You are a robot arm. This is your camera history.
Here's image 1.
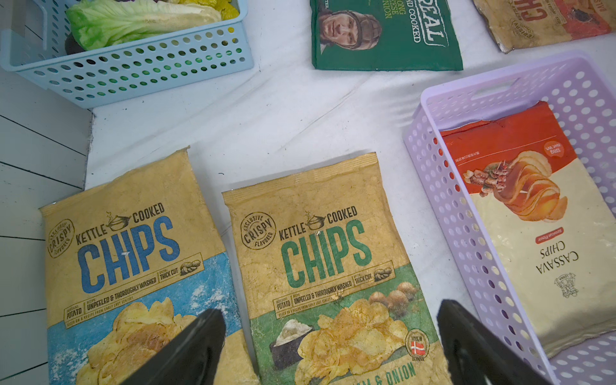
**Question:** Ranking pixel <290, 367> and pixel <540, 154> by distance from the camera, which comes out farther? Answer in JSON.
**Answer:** {"value": "pixel <540, 154>"}

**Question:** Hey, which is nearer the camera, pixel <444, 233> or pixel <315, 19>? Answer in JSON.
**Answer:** {"value": "pixel <444, 233>"}

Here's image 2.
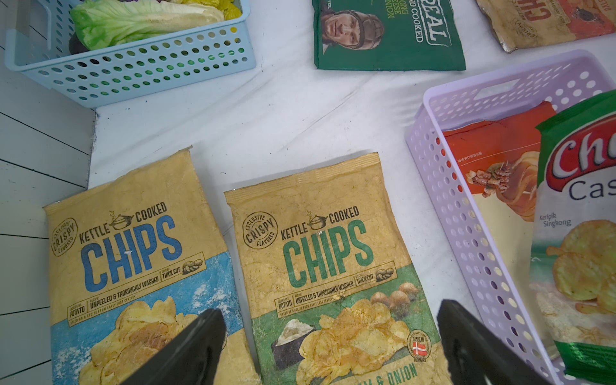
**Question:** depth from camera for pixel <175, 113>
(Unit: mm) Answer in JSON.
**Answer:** {"value_mm": 328}

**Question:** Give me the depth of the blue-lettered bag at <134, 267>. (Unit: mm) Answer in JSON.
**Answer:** {"value_mm": 261}

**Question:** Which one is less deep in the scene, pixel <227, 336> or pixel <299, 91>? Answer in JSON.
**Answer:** {"value": "pixel <227, 336>"}

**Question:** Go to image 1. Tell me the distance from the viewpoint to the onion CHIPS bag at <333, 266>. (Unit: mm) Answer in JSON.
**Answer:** {"value_mm": 266}

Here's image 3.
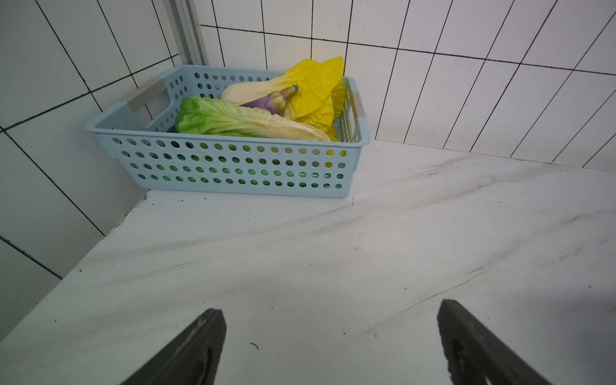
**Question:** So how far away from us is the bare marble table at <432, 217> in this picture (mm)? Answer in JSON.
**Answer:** {"value_mm": 273}

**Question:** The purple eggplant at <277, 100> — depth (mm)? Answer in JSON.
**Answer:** {"value_mm": 297}

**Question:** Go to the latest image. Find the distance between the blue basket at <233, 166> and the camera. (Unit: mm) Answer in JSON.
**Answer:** {"value_mm": 245}

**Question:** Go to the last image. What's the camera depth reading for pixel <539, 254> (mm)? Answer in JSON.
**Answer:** {"value_mm": 245}

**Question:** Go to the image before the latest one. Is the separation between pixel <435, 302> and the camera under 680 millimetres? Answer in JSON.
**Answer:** {"value": true}

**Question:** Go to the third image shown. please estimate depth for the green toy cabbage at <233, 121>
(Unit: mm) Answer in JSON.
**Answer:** {"value_mm": 237}

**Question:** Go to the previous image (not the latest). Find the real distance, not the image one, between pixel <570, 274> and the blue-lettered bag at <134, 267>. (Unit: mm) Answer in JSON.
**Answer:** {"value_mm": 488}

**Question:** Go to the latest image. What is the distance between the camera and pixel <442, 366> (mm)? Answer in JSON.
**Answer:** {"value_mm": 165}

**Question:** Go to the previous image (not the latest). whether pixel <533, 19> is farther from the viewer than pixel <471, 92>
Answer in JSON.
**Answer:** {"value": true}

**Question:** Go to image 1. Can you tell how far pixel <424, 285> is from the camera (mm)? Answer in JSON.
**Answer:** {"value_mm": 277}

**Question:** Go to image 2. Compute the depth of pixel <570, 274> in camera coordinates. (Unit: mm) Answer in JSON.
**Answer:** {"value_mm": 224}

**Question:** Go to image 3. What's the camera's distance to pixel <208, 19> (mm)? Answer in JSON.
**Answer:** {"value_mm": 349}

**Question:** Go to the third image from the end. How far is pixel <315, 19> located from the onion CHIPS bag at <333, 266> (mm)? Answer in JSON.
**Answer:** {"value_mm": 378}

